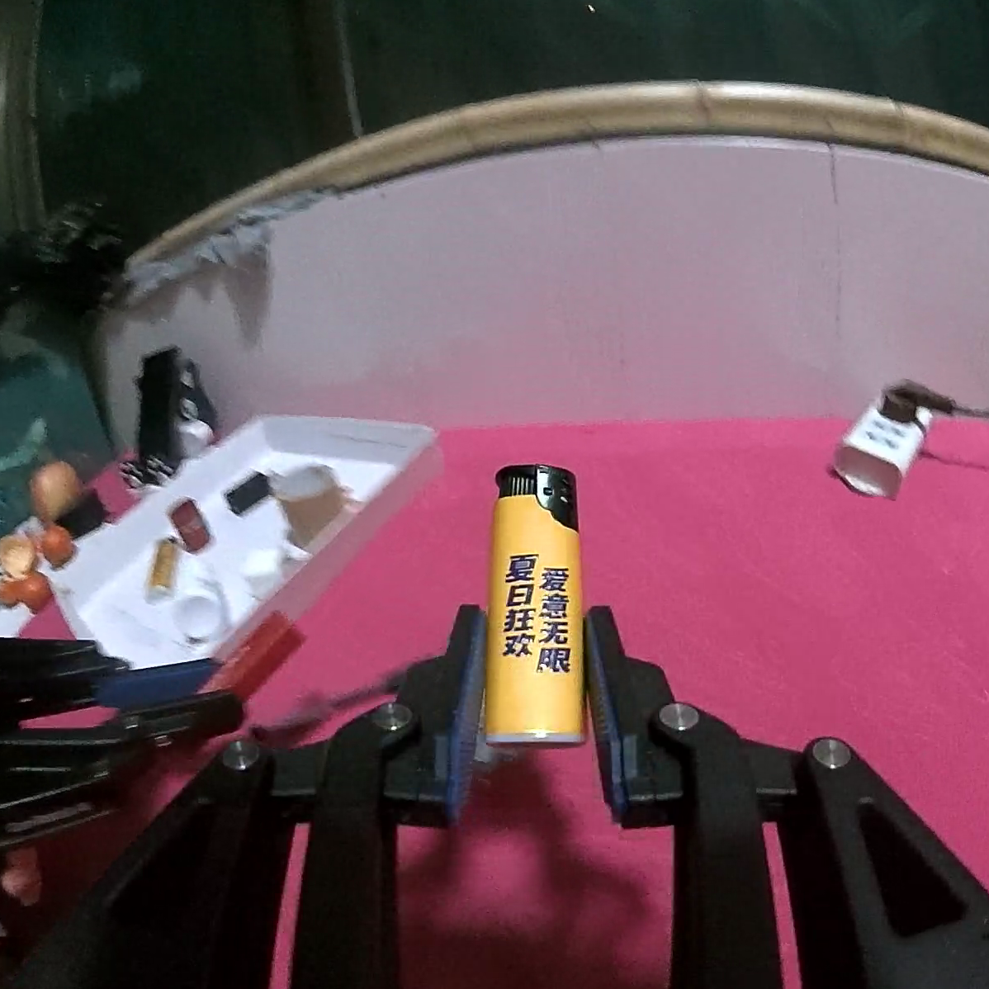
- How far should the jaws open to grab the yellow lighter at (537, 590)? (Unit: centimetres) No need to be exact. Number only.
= 2
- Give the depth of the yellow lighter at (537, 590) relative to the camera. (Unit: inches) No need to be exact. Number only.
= 4
